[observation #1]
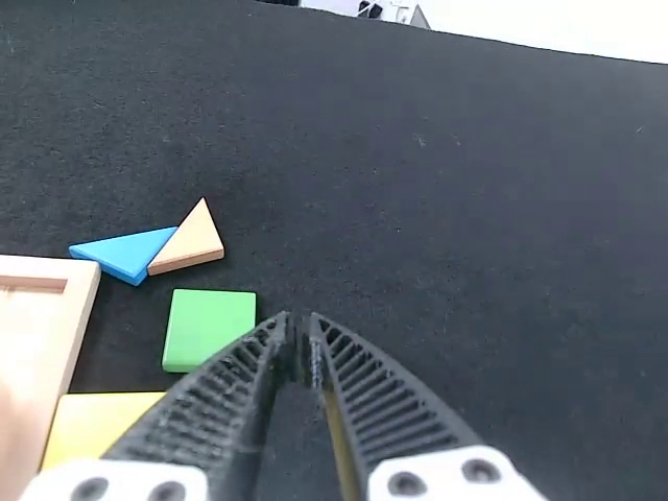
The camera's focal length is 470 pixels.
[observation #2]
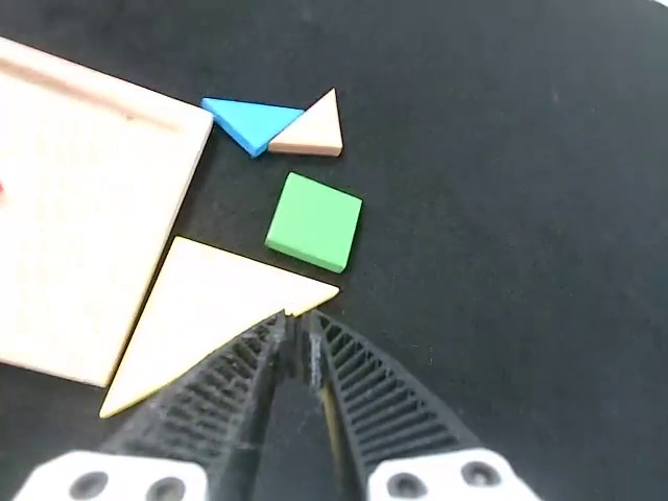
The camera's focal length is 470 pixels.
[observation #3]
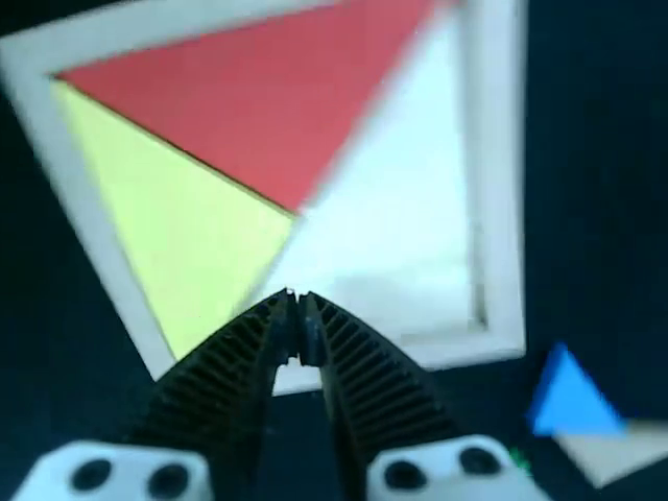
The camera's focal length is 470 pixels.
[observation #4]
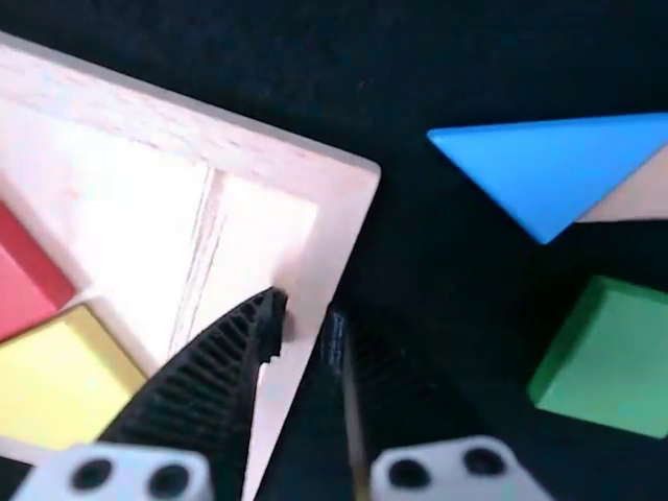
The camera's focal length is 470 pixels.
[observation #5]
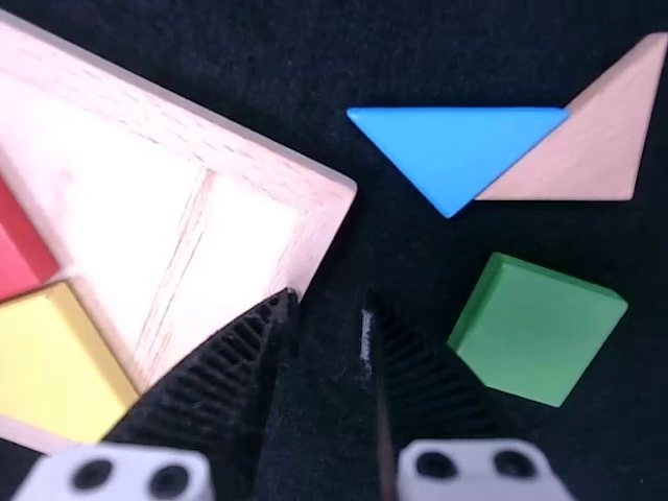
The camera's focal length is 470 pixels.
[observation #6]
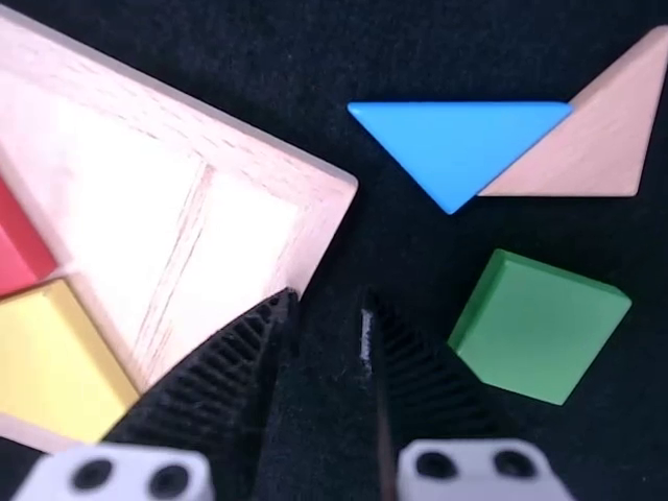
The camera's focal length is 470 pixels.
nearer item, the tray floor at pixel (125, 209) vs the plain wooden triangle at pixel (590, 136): the plain wooden triangle
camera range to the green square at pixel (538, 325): 12.1 centimeters
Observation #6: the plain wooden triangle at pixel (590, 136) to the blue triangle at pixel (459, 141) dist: 2.8 centimeters
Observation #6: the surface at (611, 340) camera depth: 13.3 centimeters
